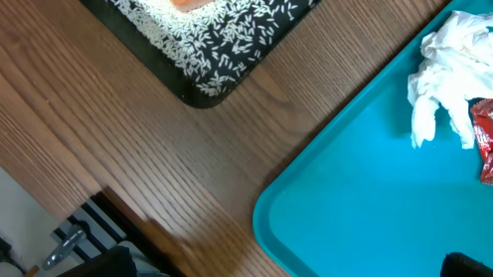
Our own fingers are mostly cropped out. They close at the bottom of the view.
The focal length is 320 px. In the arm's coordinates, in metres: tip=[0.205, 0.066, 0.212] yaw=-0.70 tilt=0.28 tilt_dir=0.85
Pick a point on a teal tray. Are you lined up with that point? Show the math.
Teal tray: at (377, 205)
Going straight down, the gripper lands at: (285, 146)
Error right in the image ≈ 0.091 m
Error up in the image ≈ -0.057 m
Image right, in the arm's axes = (cos(yaw), sin(yaw)) = (cos(-0.70), sin(-0.70)) = (0.765, -0.644)
Image up, in the arm's axes = (-sin(yaw), cos(yaw)) = (0.644, 0.765)
Move = error right × image right + error up × image up = 0.091 × (0.765, -0.644) + (-0.057) × (0.644, 0.765) = (0.033, -0.102) m
Goal = tip + move = (0.205, 0.066) + (0.033, -0.102) = (0.238, -0.036) m
Length of the move = √(0.033² + (-0.102)²) = 0.107 m
Lined up (within 0.02 m)? 0.107 ≥ 0.02, so no
